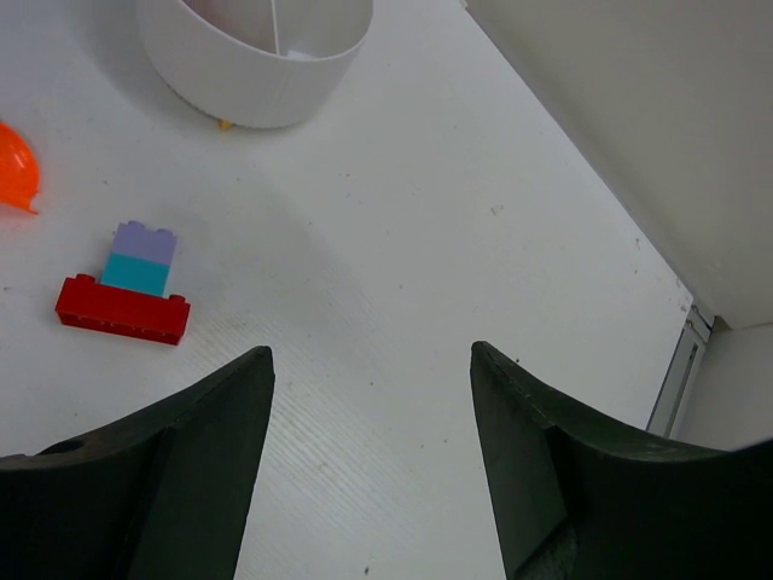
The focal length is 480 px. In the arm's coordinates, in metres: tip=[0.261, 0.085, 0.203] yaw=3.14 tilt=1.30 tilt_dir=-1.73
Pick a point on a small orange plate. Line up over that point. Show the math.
Small orange plate: at (19, 172)
Spot straight below the gripper: (240, 423)
Gap right in the image ~ -0.142 m
Gap up in the image ~ 0.130 m
Image right, in the arm's axes = (cos(yaw), sin(yaw)) = (cos(3.14), sin(3.14)) = (-1.000, 0.002)
Image up, in the arm's axes = (-sin(yaw), cos(yaw)) = (-0.002, -1.000)
Move = gap right * image right + gap up * image up = -0.142 * (-1.000, 0.002) + 0.130 * (-0.002, -1.000) = (0.142, -0.130) m
New position = tip + move = (0.261, 0.085) + (0.142, -0.130) = (0.403, -0.045) m
Length of the move = sqrt(0.142**2 + (-0.130)**2) = 0.193 m
Already lined up (within 0.02 m)? 0.193 >= 0.02, so no
